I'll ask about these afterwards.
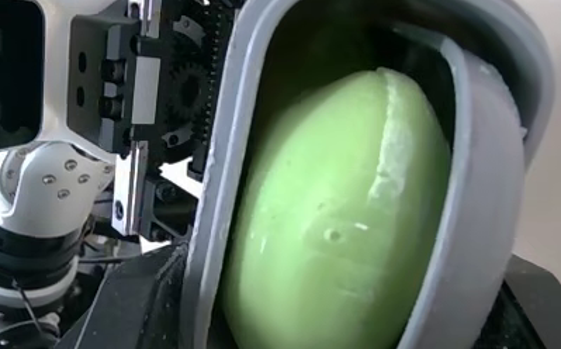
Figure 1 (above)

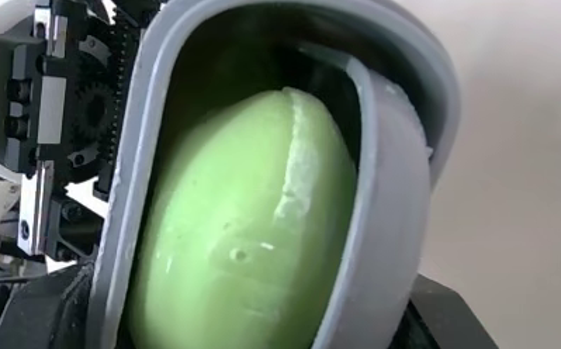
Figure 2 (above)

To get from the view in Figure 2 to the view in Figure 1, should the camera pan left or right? left
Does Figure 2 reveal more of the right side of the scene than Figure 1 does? yes
